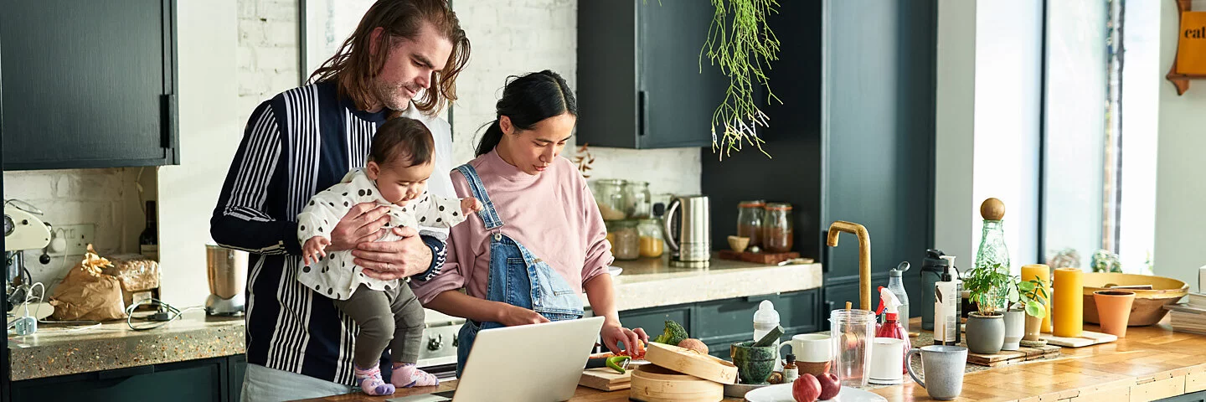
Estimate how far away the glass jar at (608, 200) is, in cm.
482.8
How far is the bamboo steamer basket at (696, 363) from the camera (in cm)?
222.1
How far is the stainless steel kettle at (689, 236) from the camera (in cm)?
464.5
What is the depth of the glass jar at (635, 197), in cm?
490.6
